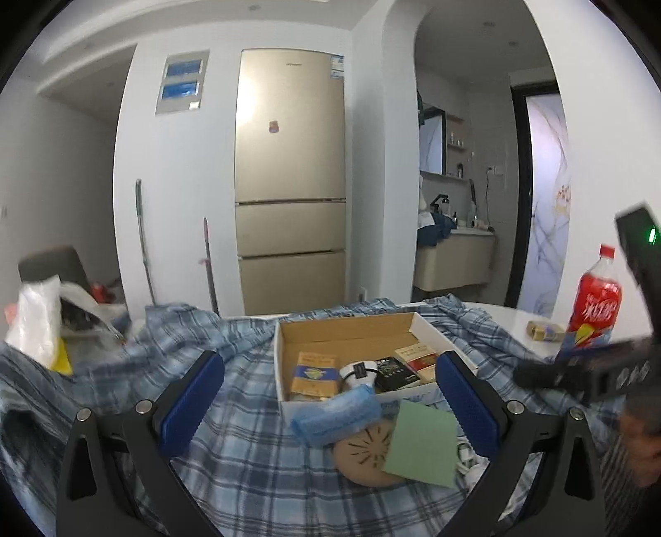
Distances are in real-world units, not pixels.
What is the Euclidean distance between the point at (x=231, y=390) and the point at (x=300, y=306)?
99cm.
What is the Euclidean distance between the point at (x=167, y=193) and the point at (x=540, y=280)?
273cm.
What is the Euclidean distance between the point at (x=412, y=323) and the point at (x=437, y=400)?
18cm.
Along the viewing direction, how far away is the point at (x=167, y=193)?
131cm.
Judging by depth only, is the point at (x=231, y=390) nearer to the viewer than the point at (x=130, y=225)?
Yes.
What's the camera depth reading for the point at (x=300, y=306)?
126cm.
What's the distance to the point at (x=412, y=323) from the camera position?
43cm.
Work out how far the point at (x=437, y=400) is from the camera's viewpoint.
26cm.
